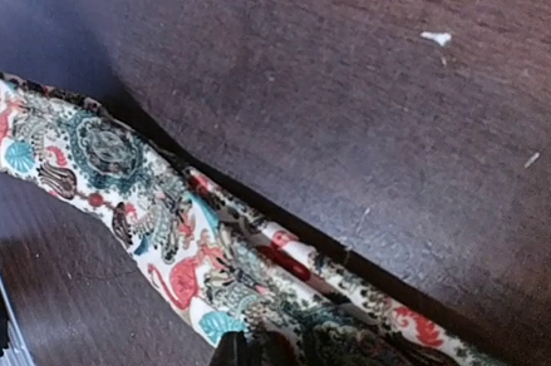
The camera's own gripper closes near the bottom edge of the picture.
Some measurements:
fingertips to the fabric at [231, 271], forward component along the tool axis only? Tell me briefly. 0.9 cm more.
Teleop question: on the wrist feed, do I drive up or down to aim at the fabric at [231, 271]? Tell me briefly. Up from the camera's view.
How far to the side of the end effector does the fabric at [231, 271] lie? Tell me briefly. Probably 0.4 cm to the left.
